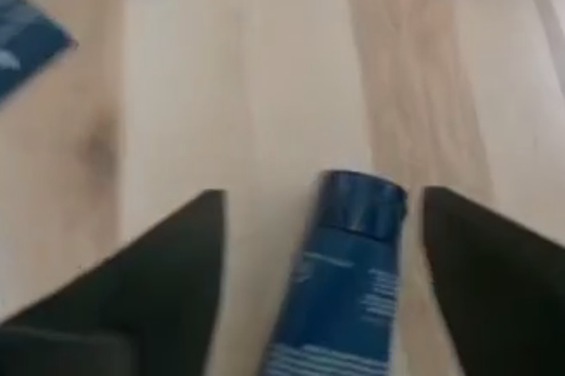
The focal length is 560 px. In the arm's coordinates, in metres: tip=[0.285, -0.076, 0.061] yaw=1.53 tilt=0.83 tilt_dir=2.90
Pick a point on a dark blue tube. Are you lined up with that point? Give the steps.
Dark blue tube: at (331, 305)
Going straight down, the gripper lands at: (251, 288)
Gap right in the picture ~ 0.020 m
Gap up in the picture ~ -0.008 m
Picture right, in the arm's axes = (cos(yaw), sin(yaw)) = (cos(1.53), sin(1.53)) = (0.041, 0.999)
Picture up, in the arm's axes = (-sin(yaw), cos(yaw)) = (-0.999, 0.041)
Move = gap right * picture right + gap up * picture up = 0.020 * (0.041, 0.999) + (-0.008) * (-0.999, 0.041) = (0.009, 0.020) m
Goal = tip + move = (0.285, -0.076) + (0.009, 0.020) = (0.294, -0.056) m
Distance to move = sqrt(0.009**2 + 0.020**2) = 0.022 m
Lined up (within 0.02 m)? 0.022 >= 0.02, so no
